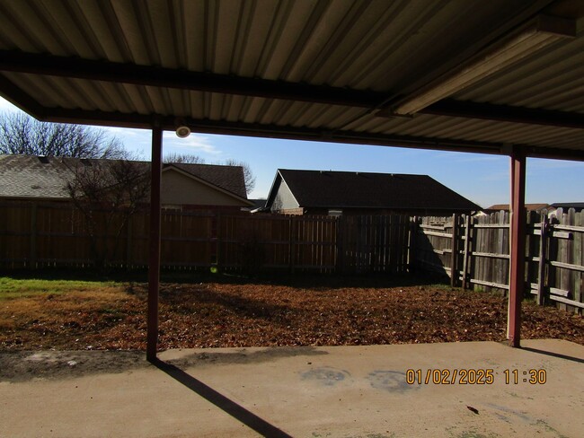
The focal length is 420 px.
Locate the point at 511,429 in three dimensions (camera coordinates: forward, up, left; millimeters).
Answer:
(3482, -1757, -1832)

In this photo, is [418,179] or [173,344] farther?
[418,179]

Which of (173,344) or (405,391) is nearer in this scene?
(405,391)

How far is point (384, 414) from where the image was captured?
369 cm

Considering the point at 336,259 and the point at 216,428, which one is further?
the point at 336,259

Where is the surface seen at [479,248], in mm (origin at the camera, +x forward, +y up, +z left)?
(10727, -750, -4811)

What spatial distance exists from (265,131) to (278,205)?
28.4 metres

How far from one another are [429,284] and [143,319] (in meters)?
8.08

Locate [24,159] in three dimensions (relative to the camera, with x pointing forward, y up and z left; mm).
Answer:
(22812, 3264, 14601)

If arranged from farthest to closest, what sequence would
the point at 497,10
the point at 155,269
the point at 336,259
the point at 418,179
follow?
1. the point at 418,179
2. the point at 336,259
3. the point at 155,269
4. the point at 497,10

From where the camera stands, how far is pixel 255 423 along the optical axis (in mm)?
3477

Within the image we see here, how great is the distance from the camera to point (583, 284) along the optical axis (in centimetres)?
766

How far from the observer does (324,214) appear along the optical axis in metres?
28.0

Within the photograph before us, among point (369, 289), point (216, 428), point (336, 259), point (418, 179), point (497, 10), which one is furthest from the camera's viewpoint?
point (418, 179)

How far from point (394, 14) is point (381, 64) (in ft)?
2.66

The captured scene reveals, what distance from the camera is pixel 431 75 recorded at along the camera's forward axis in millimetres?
3428

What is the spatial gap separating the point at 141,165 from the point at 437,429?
629 inches

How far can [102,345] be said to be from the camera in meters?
5.55

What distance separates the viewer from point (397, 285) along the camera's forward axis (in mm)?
11586

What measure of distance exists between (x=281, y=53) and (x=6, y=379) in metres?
4.17

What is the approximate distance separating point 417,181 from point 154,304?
30349mm

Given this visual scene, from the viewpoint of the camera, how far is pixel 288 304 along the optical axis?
8.38 m

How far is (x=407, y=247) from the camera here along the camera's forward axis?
14406 millimetres
